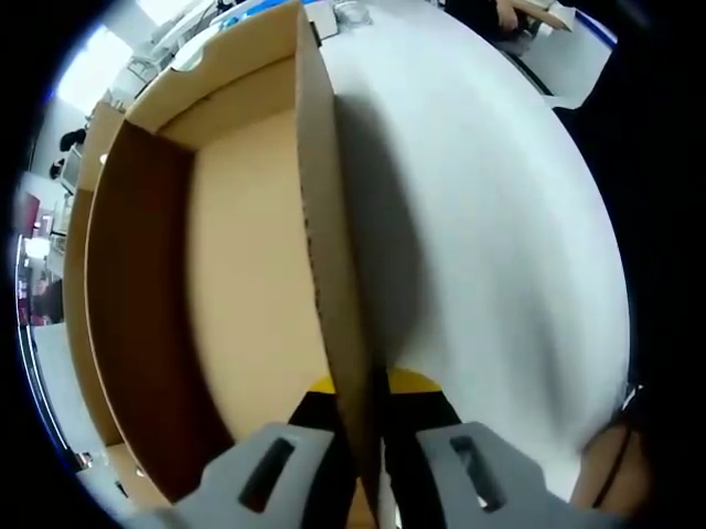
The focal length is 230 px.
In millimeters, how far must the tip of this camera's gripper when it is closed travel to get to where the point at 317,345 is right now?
28

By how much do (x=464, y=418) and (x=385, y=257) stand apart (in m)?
0.115

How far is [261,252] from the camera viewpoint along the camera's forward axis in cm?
13.6

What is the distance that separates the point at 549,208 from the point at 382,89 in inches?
5.83

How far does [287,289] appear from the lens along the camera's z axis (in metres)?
0.133

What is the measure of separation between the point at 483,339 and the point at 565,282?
7.3cm

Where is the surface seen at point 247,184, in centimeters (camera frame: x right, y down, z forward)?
(-8.5, -5.8, 14.2)

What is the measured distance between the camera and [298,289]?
0.434 feet

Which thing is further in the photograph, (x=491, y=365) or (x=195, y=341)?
(x=195, y=341)

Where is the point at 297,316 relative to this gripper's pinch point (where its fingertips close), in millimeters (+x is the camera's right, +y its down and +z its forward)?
(-39, -21, 7)

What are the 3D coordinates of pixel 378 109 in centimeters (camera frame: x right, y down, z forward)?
(0.8, -11.1, 13.6)

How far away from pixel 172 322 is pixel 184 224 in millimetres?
82

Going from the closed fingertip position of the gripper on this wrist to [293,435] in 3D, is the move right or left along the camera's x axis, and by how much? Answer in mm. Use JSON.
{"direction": "left", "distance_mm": 20}

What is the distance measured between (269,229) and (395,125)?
0.353 ft

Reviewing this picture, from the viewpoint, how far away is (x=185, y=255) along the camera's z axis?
14.5 cm

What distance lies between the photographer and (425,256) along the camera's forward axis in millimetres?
127

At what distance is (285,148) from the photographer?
0.141 m

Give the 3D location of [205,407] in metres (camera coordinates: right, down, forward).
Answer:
(-0.138, 0.120, 0.135)

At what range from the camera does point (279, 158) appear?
14.1 centimetres

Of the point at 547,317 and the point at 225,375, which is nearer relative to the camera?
the point at 547,317

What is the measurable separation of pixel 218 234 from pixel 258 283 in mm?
52

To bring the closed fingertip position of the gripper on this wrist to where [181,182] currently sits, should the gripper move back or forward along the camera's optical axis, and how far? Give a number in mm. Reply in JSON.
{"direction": "forward", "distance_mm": 28}

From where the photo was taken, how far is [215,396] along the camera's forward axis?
0.441ft

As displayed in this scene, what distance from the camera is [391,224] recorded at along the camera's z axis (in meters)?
0.130
